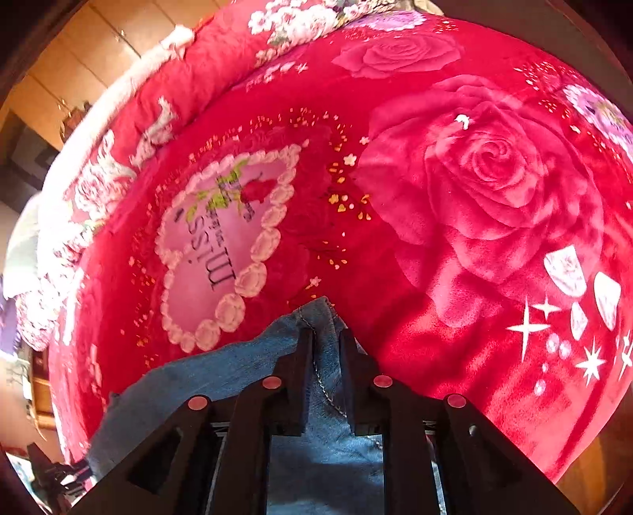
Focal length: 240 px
| the red blanket at (494,178) depth value | 6 inches |
| the pants at (316,317) depth from viewpoint | 5 inches |
| lens-to-point (189,102) distance | 14 inches |
| more distant of point (337,113) / point (419,229) | point (337,113) |
| point (262,418) ↔ point (189,102) distance | 21 inches |
| greater camera distance (point (361,220), point (262,418)) | point (361,220) |
| front-most of point (198,360), point (226,79) | point (198,360) |
